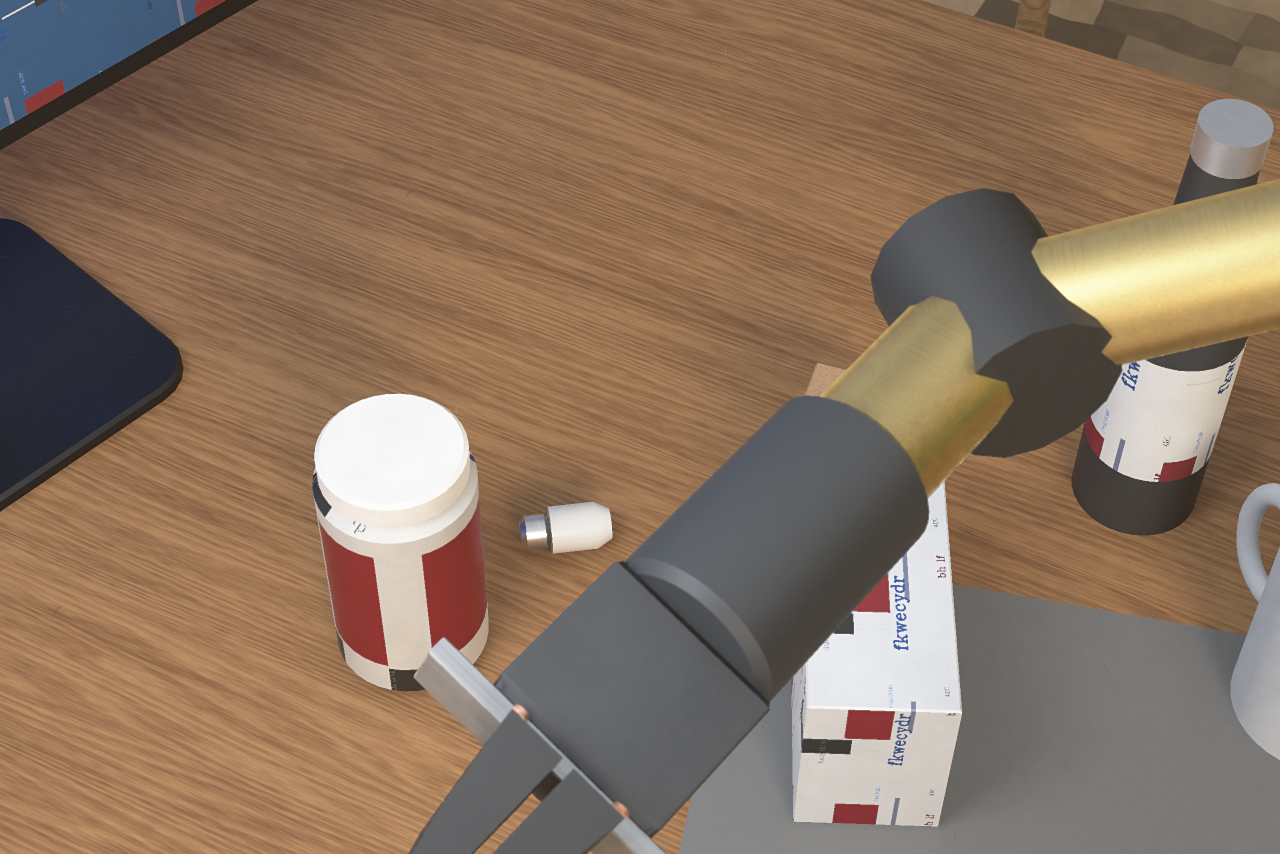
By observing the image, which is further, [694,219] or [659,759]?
[694,219]

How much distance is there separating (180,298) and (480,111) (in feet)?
0.694

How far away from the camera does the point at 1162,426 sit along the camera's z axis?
97.4 cm

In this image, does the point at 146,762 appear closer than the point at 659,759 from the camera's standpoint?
No

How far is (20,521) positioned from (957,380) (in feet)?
1.898

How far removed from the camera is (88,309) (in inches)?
43.77

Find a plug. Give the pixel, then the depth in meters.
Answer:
(567, 528), 1.007 meters

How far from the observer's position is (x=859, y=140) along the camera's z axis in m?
1.217

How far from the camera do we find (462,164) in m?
1.202

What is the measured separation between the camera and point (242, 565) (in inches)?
40.02

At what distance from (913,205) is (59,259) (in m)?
0.456

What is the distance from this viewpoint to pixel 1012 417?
62.7cm

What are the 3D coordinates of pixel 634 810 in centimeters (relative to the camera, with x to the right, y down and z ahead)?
(-0.1, 9.4, 53.1)

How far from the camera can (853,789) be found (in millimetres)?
906

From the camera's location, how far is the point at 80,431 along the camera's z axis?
3.469 feet

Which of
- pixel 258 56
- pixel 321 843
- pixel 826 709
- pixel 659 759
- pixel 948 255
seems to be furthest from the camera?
pixel 258 56

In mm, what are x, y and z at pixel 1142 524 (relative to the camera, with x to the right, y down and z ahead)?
(238, 46, 1026)

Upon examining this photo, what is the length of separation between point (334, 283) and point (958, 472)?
0.340 meters
